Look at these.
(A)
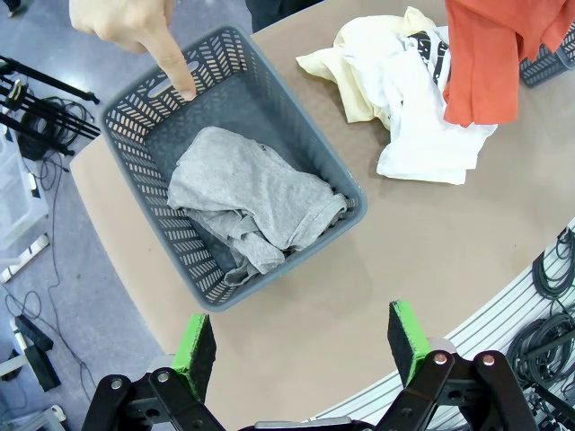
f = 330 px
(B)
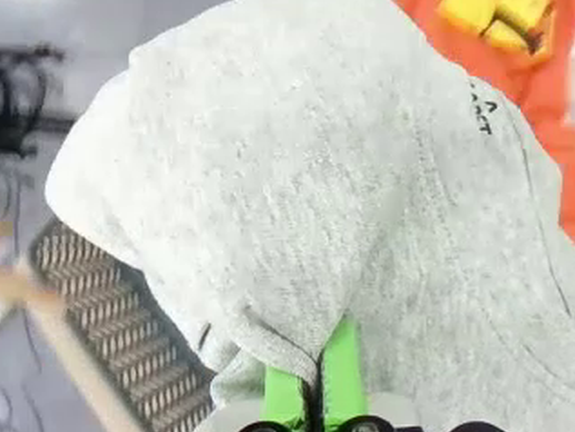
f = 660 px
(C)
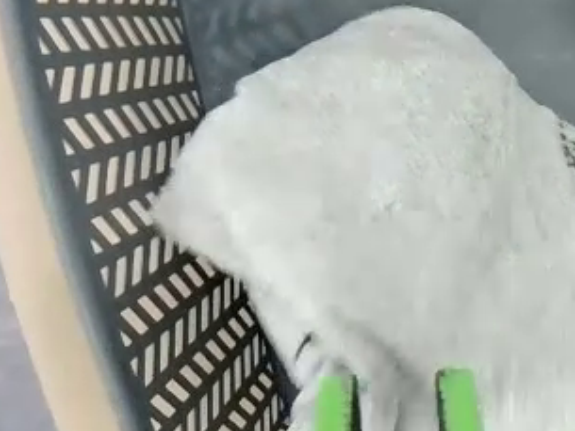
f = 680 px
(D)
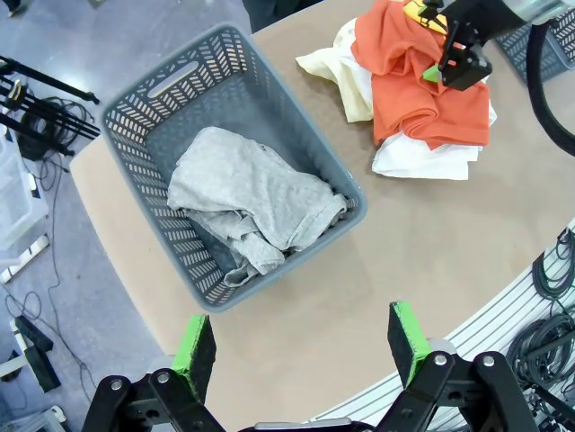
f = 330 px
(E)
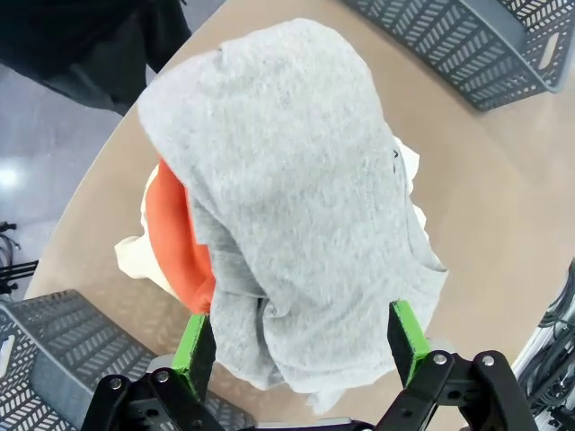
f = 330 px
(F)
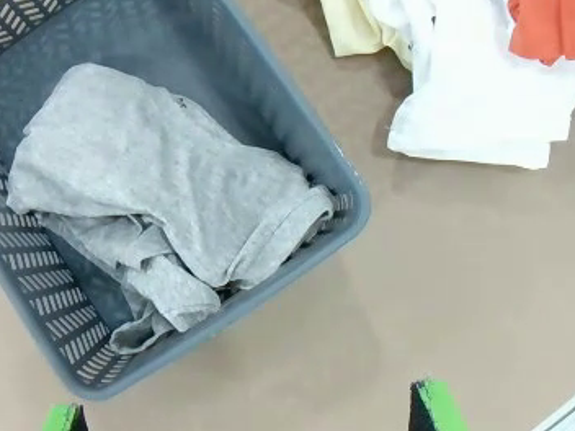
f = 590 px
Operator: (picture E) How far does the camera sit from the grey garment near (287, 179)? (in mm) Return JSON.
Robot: {"answer_mm": 157}
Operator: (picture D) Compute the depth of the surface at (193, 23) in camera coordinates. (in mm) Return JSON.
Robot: {"answer_mm": 1397}
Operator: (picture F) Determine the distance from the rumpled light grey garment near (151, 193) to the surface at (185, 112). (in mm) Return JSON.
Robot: {"answer_mm": 87}
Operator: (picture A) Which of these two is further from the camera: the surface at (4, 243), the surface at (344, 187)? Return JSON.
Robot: {"answer": "surface at (4, 243)"}
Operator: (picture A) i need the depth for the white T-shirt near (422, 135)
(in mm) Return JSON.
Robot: {"answer_mm": 403}
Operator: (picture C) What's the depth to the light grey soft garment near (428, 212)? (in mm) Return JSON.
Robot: {"answer_mm": 226}
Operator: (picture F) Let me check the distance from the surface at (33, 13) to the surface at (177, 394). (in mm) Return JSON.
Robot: {"answer_mm": 342}
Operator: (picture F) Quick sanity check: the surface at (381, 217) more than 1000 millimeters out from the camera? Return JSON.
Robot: {"answer": false}
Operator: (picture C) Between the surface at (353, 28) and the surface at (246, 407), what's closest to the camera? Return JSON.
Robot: {"answer": "surface at (353, 28)"}
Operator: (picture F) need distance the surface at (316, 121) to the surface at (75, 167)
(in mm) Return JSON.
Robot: {"answer_mm": 164}
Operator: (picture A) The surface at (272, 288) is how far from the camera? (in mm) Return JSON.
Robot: {"answer_mm": 476}
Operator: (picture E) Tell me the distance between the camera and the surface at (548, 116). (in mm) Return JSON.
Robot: {"answer_mm": 341}
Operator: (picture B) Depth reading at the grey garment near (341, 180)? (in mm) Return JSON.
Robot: {"answer_mm": 153}
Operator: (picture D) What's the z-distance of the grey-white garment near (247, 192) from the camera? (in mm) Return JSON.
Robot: {"answer_mm": 388}
